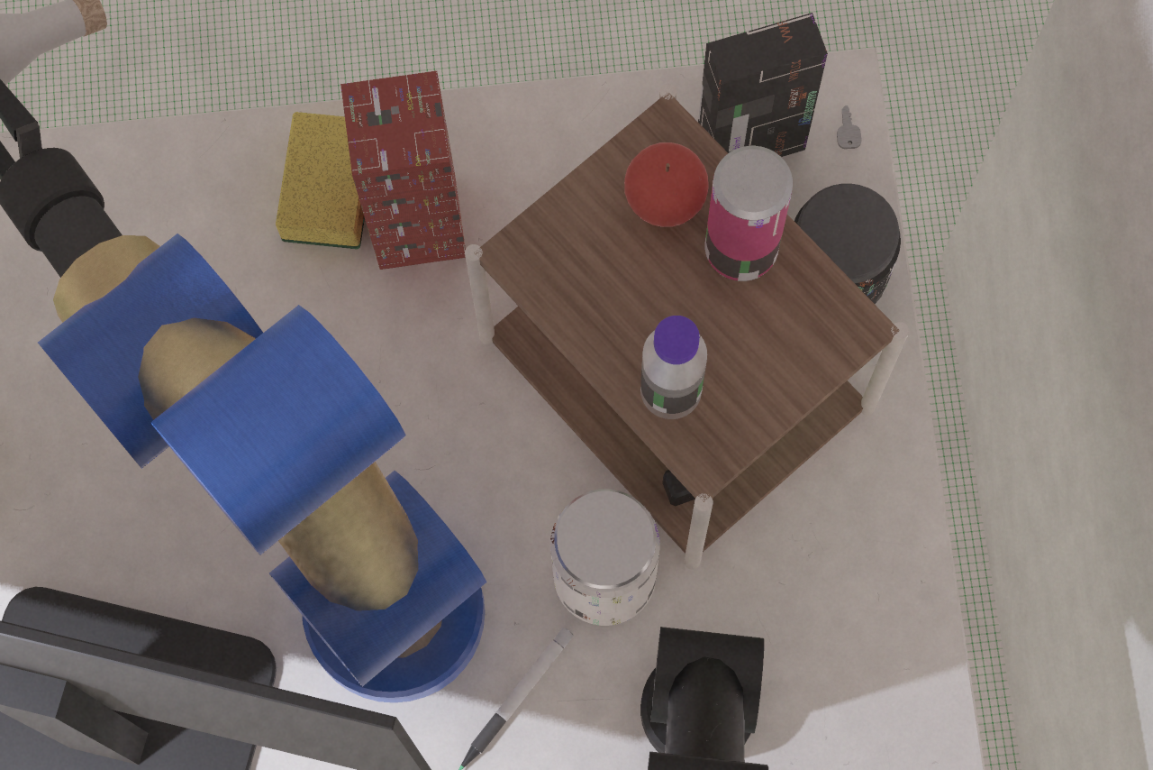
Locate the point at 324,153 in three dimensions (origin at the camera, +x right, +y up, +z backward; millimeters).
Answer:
(-206, 189, -1804)

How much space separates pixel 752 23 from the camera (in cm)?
252.8

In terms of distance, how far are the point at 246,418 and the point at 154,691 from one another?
7.61 inches

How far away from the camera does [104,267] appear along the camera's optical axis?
57.08 inches

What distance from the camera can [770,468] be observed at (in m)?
1.75

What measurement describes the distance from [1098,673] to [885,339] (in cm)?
49.9

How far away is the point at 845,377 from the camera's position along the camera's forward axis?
157.1cm

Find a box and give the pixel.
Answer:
[404,169]

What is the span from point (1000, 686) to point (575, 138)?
83.1 cm

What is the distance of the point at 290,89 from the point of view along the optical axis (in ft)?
8.24

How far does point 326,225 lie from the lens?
70.35 inches

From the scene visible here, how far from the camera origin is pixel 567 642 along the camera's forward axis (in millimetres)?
1719

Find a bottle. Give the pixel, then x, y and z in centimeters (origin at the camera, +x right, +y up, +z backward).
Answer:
[673, 368], at (6.4, 1.1, -146.5)

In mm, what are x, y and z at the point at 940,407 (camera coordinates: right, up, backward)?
(396, -24, -2400)

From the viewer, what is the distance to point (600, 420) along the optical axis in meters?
1.76

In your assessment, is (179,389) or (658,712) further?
(658,712)

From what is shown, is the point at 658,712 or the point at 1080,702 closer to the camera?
the point at 658,712

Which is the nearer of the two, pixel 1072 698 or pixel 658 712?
pixel 658 712

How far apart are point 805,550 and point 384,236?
415mm
